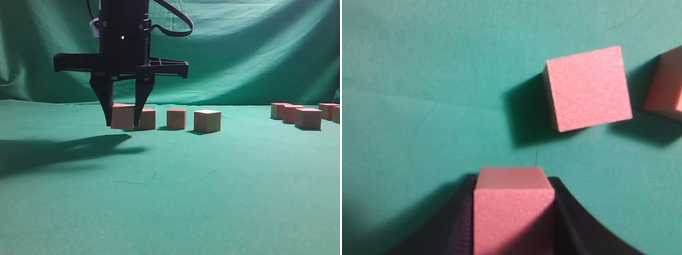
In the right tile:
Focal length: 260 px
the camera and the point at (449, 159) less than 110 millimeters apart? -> Nope
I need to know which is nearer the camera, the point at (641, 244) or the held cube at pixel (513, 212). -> The held cube at pixel (513, 212)
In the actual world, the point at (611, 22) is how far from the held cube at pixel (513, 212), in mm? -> 105 millimeters
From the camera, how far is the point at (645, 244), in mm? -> 139 millimeters
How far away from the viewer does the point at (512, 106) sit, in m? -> 0.140 meters
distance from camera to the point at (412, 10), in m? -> 0.142 meters
